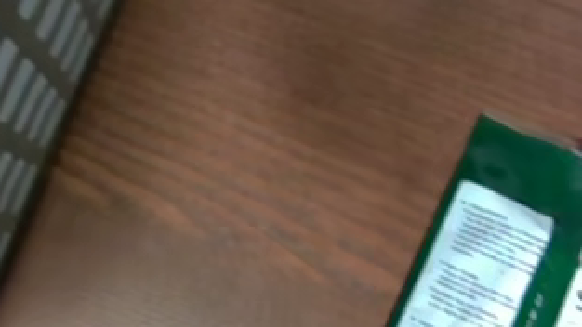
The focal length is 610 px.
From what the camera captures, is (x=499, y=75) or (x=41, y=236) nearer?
(x=41, y=236)

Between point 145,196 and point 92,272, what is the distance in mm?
53

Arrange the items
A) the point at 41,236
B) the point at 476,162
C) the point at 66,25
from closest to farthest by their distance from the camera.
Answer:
the point at 66,25 < the point at 41,236 < the point at 476,162

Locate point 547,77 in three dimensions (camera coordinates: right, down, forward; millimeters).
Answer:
(141, -48, 367)

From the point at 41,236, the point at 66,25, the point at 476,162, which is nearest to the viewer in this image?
the point at 66,25

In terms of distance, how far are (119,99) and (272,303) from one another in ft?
0.482

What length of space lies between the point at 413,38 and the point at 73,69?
0.633ft

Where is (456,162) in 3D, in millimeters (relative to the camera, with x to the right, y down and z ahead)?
(90, 0, 354)

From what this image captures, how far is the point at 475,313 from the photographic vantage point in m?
0.330

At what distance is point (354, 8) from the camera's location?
0.366 metres

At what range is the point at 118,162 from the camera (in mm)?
341

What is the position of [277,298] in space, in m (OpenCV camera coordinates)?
(-0.008, 0.075, 0.334)

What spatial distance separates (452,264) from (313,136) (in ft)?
0.337

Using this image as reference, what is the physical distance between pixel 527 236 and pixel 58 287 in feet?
0.848

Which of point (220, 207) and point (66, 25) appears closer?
point (66, 25)

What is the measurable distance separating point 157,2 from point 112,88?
0.058m

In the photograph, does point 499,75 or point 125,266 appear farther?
point 499,75

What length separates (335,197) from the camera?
1.136 feet

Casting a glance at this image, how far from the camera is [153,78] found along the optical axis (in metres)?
0.351

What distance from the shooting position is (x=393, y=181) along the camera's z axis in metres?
0.350

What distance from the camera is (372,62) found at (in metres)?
0.361

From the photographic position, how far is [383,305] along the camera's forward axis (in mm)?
338

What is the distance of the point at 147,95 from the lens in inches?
13.72
